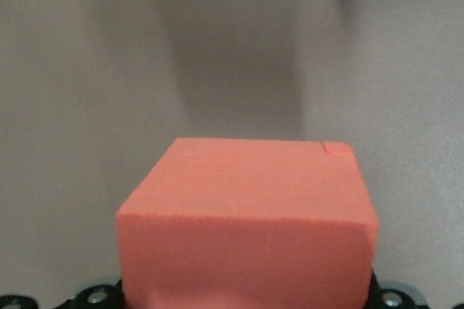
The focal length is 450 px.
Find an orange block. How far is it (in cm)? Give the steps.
Location: (247, 237)
Endpoints: (120, 256), (372, 256)
Apparent span = 372 - 120 = 252 px
Real span ≈ 6.0 cm
Distance = focal length × real span / apparent span = 450 × 6.0 / 252 = 10.7 cm
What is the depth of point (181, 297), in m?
0.110
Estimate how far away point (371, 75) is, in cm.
23.9
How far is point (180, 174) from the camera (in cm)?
12.8
